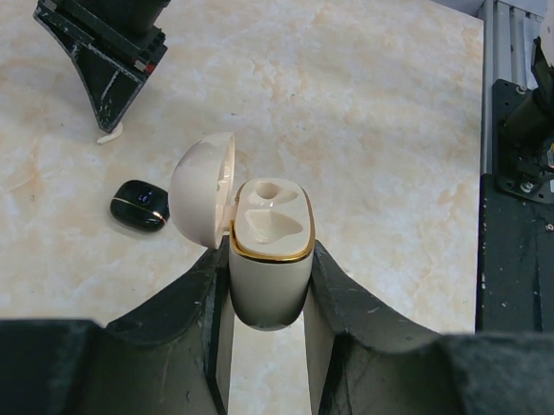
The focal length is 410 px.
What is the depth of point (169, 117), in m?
0.452
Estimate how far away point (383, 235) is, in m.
0.430
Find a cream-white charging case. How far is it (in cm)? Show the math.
Position in the image: (265, 220)
Opposite edges: (195, 145), (303, 300)
Apparent size = √((303 − 195)² + (300 − 145)²) = 189 px
True size ≈ 5.7 cm
Depth = focal length × true size ÷ apparent size = 410 × 5.7 ÷ 189 = 12.4 cm
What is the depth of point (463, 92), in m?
0.570
